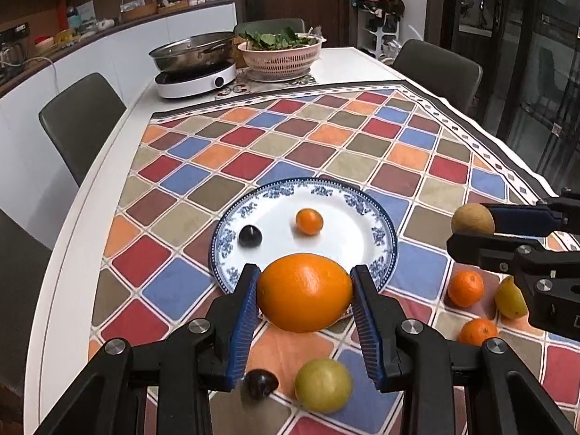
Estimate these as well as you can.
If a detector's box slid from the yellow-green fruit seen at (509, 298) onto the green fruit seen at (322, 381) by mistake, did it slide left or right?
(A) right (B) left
(B)
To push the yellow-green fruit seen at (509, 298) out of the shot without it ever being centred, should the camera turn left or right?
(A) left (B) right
(A)
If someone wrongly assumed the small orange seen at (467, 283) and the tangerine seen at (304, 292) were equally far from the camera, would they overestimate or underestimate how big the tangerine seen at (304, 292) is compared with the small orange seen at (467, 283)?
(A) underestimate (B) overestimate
(B)
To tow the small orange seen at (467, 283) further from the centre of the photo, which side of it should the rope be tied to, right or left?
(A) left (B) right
(B)
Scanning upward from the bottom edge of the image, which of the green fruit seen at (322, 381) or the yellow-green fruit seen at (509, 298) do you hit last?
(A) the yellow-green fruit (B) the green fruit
(A)
